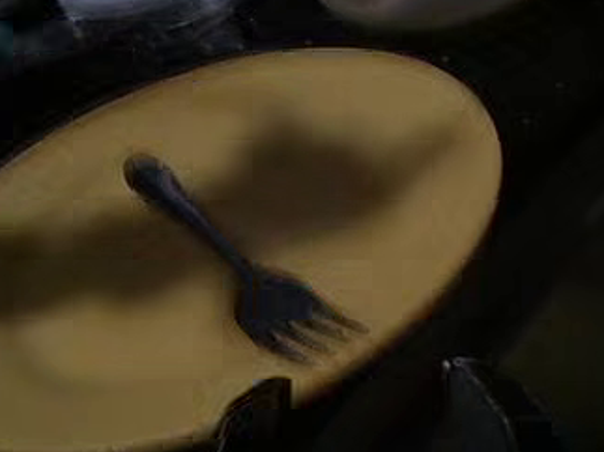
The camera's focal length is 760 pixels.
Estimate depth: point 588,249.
29.0 centimeters
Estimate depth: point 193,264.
26.4 centimeters
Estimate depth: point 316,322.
21.5 centimeters
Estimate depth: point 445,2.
34.3 centimeters
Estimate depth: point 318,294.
22.9 centimeters
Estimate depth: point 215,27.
45.3 centimeters
